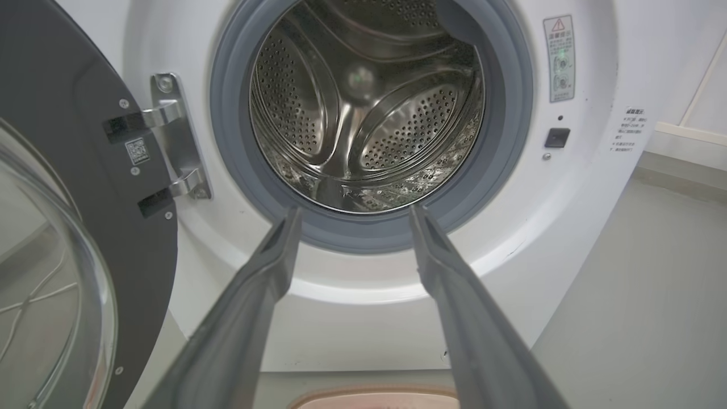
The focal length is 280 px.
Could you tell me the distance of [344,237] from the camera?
15.17 inches

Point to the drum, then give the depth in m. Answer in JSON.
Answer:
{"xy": [370, 108], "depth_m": 0.672}

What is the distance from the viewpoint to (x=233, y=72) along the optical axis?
0.273 m

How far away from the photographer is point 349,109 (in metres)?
0.667

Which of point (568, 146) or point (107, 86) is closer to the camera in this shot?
point (107, 86)

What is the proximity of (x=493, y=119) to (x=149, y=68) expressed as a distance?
36.9cm

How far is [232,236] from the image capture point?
14.87 inches

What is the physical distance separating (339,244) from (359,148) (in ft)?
1.281

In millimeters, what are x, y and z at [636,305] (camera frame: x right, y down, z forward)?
(687, 272, 667)

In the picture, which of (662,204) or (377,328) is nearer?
(377,328)

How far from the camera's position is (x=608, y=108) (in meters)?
0.277

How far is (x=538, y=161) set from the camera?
32.7cm

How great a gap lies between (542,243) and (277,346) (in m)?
0.451

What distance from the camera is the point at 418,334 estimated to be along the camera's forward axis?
1.547ft

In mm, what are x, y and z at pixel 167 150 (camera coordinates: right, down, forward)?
(-214, -51, 307)

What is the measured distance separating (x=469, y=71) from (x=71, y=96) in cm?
67.6

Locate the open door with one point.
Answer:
(68, 226)

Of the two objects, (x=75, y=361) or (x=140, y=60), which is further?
(x=140, y=60)

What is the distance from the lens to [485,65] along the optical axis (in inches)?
12.19
